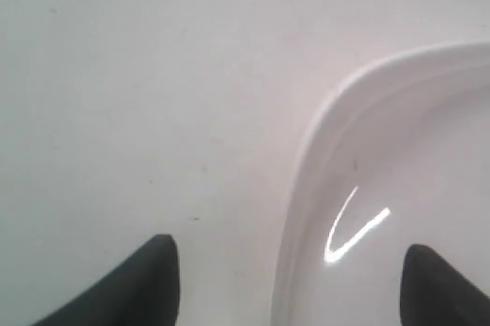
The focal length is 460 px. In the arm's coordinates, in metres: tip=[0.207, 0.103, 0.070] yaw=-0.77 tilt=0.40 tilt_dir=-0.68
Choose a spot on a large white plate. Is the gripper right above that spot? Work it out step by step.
Large white plate: pixel (450, 178)
Where the gripper would land: (226, 205)
Offset right in the image ≈ 0.110 m
Offset up in the image ≈ -0.002 m
Image right, in the arm's axes = (cos(yaw), sin(yaw)) = (cos(-0.77), sin(-0.77)) = (0.718, -0.696)
Image up, in the arm's axes = (-sin(yaw), cos(yaw)) = (0.696, 0.718)
Move = offset right · image right + offset up · image up = 0.110 · (0.718, -0.696) + (-0.002) · (0.696, 0.718) = (0.078, -0.078) m
New position = tip + move = (0.207, 0.103) + (0.078, -0.078) = (0.285, 0.025) m
Distance to move = √(0.078² + (-0.078)²) = 0.110 m
Lined up (within 0.02 m)? 0.110 ≥ 0.02, so no
